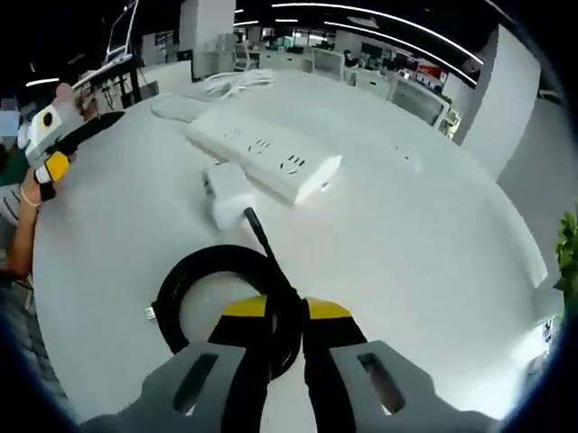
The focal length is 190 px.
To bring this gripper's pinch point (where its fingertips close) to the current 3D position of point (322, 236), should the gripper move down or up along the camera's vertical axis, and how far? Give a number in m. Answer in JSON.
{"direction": "up", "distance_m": 0.037}

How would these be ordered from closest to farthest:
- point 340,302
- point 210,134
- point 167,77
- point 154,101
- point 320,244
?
point 340,302 < point 320,244 < point 210,134 < point 154,101 < point 167,77

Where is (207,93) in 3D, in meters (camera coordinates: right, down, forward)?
(-0.214, -0.329, 0.399)

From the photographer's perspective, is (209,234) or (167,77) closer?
(209,234)

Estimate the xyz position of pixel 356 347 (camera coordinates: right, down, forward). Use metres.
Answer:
(0.027, 0.051, 0.057)

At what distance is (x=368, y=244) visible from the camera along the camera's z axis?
0.564 ft

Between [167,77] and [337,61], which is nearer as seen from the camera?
[167,77]

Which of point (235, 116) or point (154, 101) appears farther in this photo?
point (154, 101)

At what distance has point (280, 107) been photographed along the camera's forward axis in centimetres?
35.4

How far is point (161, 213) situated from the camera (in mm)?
156

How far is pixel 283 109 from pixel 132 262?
365 mm

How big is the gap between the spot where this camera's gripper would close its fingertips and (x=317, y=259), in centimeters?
3.5

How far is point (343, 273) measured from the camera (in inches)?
5.83

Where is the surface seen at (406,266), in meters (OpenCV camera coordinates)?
(0.120, 0.051, 0.161)

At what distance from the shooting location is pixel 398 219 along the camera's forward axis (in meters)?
0.20

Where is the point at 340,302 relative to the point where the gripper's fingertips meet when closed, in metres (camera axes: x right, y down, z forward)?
(0.029, 0.011, 0.004)

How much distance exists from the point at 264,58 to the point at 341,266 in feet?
10.24

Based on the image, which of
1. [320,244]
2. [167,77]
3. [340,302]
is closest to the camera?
[340,302]

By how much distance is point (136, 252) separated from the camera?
126 mm

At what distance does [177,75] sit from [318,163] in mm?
2105

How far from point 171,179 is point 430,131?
31.50 inches

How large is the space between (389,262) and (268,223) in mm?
121

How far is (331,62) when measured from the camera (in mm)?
1603

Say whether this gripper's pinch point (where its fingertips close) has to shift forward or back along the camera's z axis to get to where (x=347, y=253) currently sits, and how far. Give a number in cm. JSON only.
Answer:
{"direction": "forward", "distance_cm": 3.4}

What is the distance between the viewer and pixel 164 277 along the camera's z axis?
0.393 feet

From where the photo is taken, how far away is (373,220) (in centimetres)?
19.2

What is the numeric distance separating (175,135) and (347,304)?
0.32 m
